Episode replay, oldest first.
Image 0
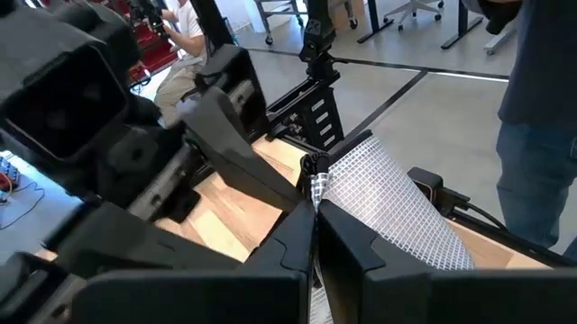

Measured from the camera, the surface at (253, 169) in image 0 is 0.14 meters away.
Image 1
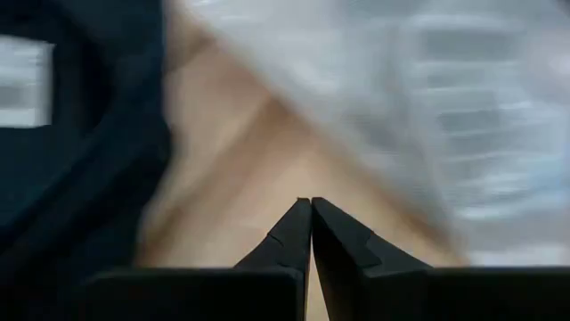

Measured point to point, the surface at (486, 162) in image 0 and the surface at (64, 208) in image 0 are 3.33 meters apart.
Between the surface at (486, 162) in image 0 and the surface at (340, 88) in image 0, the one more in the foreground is the surface at (486, 162) in image 0.
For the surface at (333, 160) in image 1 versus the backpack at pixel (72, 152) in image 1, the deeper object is the surface at (333, 160) in image 1.
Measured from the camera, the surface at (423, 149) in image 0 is 1.79 meters away.
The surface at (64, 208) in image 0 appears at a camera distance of 2.63 meters.
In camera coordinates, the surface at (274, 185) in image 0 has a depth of 0.13 meters.
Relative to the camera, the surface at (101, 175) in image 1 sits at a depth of 0.16 meters.
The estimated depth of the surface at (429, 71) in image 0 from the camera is 2.39 meters.
